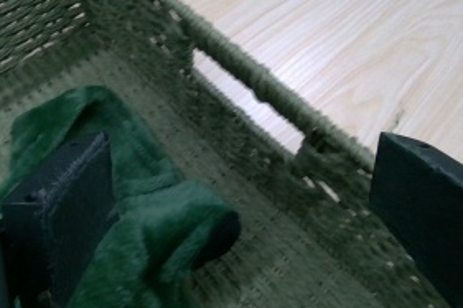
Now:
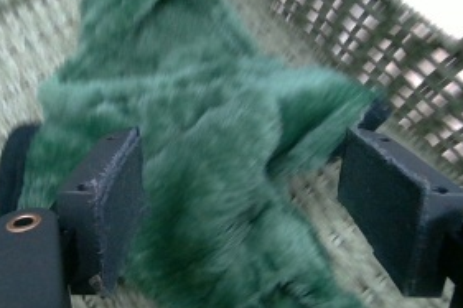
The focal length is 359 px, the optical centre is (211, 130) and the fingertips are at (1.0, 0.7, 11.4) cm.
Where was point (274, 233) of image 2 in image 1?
out of view
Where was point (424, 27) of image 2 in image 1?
[271, 145]
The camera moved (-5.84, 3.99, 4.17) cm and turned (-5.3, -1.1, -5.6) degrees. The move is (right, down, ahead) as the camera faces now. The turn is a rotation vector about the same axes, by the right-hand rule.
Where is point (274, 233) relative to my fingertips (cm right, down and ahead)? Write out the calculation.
In image 1: out of view, so can't triangulate
Depth: about 14.0 cm
Right of the camera = (x - centre x) * depth / focal length = (274 - 211) * 14.0 / 359 = 2.5 cm
Down from the camera = (y - centre y) * depth / focal length = (233 - 130) * 14.0 / 359 = 4.0 cm
Offset = (right, down, depth) - fingertips = (2.5, 4.0, 14.0) - (1.0, 0.7, 11.4) = (1.5, 3.3, 2.6) cm
Would closing now pinch that exact spot? no
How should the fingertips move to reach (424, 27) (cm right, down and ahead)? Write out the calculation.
In image 1: (271, 145)
Lens distortion: small
Corrected for the turn = (271, 145) rotated by (5.3, 1.1, 5.6) degrees = (278, 118)
Disparity in x = 278 - 424 = -146 px
Pixels from centre = 278 - 211 = 67 px
Depth = (focal length * move right - pixels from centre * move ahead) / disparity = (359 * (-5.84) - 67 * 4.17) / (-146) = (-2096.56 - 279.39) / (-146) = -2375.95 / (-146) = 16.3 cm
Right of the camera = (x - centre x) * depth / focal length = (424 - 211) * 16.3 / 359 = 9.7 cm
Down from the camera = (y - centre y) * depth / focal length = (27 - 130) * 16.3 / 359 = -4.7 cm
Offset = (right, down, depth) - fingertips = (9.7, -4.7, 16.3) - (1.0, 0.7, 11.4) = (8.7, -5.4, 4.9) cm
Would closing now pinch that exact spot? no
